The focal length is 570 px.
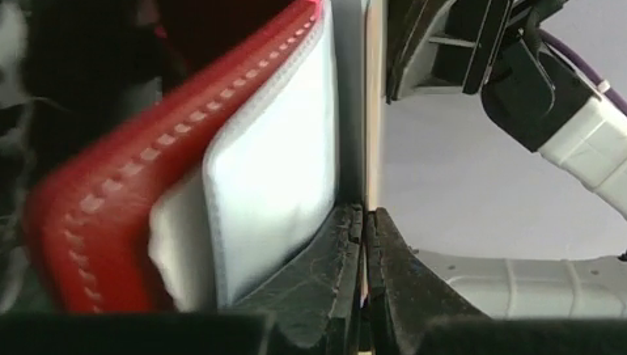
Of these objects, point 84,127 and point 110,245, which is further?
point 84,127

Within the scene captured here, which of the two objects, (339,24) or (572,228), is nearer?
(339,24)

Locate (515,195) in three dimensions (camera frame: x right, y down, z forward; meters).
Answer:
(0.271, 0.025, 0.736)

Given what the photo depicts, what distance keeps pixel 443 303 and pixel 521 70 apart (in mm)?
305

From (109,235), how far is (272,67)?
37 millimetres

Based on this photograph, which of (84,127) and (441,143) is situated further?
(441,143)

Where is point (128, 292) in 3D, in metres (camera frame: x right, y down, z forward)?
(-0.025, 0.016, 0.082)

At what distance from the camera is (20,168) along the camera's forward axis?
0.131 meters

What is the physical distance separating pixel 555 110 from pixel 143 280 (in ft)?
1.114

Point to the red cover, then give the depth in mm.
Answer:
(153, 156), 81 mm

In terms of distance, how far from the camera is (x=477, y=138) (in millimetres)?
694

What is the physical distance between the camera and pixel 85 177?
0.240 feet

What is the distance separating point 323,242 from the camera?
11.3 cm

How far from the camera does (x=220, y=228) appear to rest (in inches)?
3.48

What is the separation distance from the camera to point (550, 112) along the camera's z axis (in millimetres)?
362

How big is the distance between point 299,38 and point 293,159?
2.2cm

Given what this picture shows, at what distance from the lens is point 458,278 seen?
18.57 inches

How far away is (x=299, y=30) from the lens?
100mm
